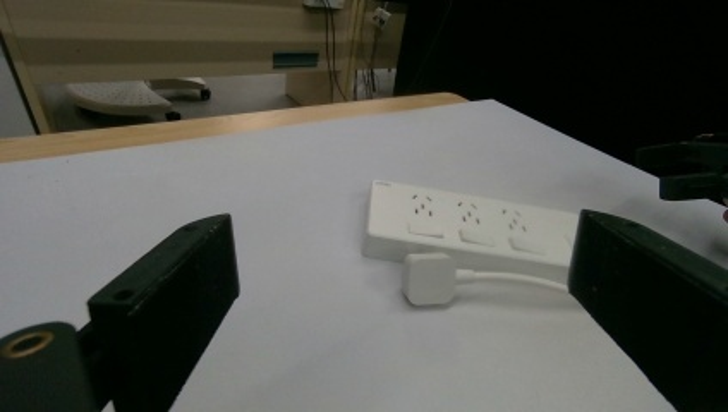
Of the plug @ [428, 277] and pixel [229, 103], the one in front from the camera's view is the plug @ [428, 277].
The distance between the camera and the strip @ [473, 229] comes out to 325 mm.
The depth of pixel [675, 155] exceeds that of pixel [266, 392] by 202 mm.
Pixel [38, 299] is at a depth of 230 mm.
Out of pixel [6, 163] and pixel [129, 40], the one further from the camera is pixel [129, 40].
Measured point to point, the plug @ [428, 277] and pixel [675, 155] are 347 mm apart.
